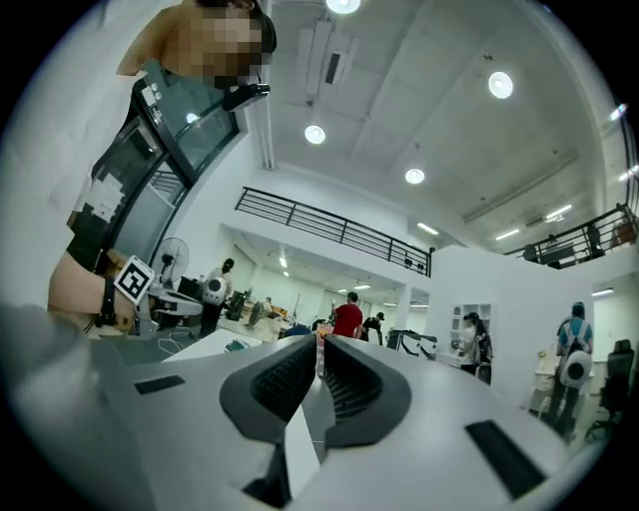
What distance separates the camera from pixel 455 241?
17.102 feet

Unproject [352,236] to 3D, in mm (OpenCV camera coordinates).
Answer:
(986, -670, 4312)

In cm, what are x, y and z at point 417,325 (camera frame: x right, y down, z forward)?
(514.9, 350.5, 665.2)

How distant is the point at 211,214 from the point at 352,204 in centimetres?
403.3

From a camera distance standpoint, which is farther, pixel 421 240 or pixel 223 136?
pixel 421 240

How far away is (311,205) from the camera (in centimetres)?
427.2

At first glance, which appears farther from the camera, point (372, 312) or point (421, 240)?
point (372, 312)

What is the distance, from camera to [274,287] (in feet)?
24.259

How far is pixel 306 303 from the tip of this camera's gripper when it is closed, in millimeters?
7975

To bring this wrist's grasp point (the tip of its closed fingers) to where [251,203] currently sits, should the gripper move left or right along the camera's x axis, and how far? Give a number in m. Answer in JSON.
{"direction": "left", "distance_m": 1.986}

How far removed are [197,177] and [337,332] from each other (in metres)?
4.205

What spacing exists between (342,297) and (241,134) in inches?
333.71

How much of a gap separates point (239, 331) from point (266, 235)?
2953 millimetres

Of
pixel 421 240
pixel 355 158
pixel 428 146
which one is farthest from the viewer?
pixel 421 240

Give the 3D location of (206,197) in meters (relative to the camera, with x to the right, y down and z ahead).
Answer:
(-2.462, -1.348, 2.682)

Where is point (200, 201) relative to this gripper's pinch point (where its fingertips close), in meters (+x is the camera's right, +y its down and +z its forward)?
(-2.489, -1.267, 2.442)

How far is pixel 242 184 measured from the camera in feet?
12.552

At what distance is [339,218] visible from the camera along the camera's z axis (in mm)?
4264

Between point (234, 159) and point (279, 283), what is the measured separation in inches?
230.27

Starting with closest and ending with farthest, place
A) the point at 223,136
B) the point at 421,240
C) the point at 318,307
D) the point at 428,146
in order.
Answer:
the point at 223,136 < the point at 428,146 < the point at 421,240 < the point at 318,307

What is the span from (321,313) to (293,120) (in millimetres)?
8672

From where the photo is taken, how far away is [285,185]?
169.92 inches

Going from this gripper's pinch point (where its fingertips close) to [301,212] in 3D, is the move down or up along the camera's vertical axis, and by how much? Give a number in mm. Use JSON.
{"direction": "up", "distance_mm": 1368}

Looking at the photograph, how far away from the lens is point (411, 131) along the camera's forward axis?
318.5 cm

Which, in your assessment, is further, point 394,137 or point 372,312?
point 372,312

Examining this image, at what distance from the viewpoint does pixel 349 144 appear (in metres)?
4.176

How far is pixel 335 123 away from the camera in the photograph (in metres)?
3.624
